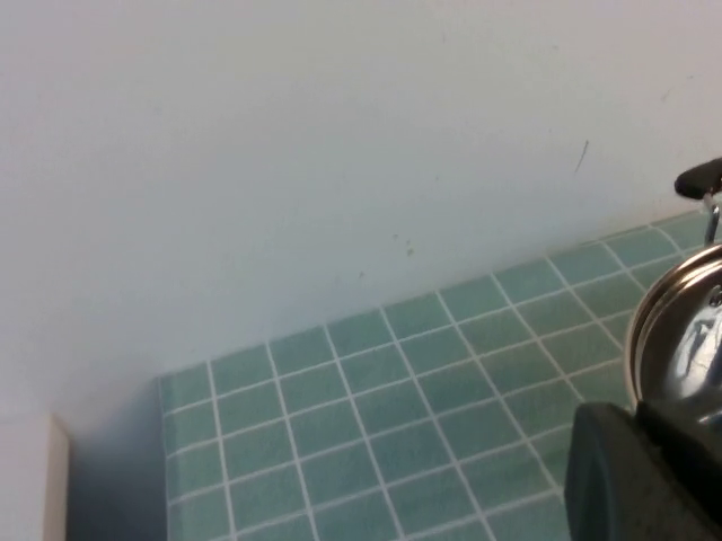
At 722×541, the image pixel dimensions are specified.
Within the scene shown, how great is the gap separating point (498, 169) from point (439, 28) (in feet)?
0.449

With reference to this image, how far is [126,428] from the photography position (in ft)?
2.114

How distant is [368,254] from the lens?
0.592 m

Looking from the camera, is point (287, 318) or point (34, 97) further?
point (287, 318)

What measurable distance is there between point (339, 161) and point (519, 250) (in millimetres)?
207

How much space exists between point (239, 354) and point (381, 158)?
9.06 inches

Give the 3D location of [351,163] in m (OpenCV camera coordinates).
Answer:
(-0.004, -0.091, 0.533)

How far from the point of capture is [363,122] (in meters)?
0.514

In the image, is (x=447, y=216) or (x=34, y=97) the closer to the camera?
(x=34, y=97)

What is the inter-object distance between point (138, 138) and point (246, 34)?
4.11 inches

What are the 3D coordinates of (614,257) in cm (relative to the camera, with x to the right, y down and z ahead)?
(23.8, -2.1, 63.4)

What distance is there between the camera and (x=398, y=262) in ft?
1.990

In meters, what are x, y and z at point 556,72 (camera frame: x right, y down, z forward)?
(0.155, -0.161, 0.532)

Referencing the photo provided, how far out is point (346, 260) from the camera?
0.591m

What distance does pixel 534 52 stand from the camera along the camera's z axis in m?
0.516

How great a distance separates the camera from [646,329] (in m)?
0.385

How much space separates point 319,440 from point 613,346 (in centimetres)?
24.5

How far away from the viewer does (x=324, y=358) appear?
1.985 ft

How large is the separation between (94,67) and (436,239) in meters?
0.305

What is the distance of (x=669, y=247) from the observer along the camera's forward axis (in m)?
0.626
